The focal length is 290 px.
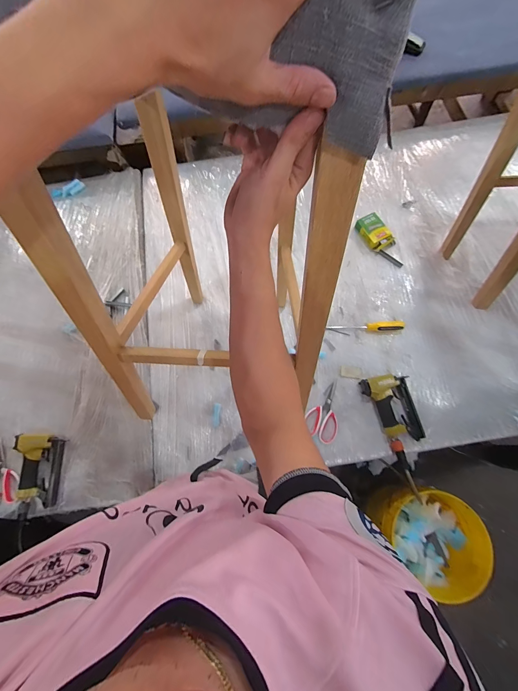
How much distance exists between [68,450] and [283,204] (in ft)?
2.985

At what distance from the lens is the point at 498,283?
28.58 inches

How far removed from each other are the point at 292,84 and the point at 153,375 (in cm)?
82.3

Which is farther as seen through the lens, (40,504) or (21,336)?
(21,336)

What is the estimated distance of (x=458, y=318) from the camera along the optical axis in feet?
2.998

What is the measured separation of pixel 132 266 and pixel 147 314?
0.191 meters

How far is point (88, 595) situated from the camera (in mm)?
179

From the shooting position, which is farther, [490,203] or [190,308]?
[490,203]

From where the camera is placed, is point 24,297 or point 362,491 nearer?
point 24,297

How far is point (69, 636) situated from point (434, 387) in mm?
946

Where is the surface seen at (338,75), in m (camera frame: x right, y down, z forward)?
(0.058, -0.197, 0.209)

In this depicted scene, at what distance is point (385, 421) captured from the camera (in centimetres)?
82.8

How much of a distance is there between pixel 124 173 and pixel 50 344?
0.736m

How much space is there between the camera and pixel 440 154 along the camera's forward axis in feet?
3.835

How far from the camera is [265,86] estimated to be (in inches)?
7.94

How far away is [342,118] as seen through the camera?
0.228m

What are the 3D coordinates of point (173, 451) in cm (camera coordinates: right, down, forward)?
(-24.7, 30.6, 83.4)

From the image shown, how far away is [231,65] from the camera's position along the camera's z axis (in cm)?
18.7

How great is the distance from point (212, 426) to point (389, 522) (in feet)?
2.385

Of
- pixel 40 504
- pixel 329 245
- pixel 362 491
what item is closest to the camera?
pixel 329 245

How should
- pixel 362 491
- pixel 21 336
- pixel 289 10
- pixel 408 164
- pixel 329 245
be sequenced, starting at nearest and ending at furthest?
pixel 289 10, pixel 329 245, pixel 21 336, pixel 408 164, pixel 362 491

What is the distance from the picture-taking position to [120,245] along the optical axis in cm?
102.6

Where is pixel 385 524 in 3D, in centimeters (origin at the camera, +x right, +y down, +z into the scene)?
(45.0, 63.6, 102.2)
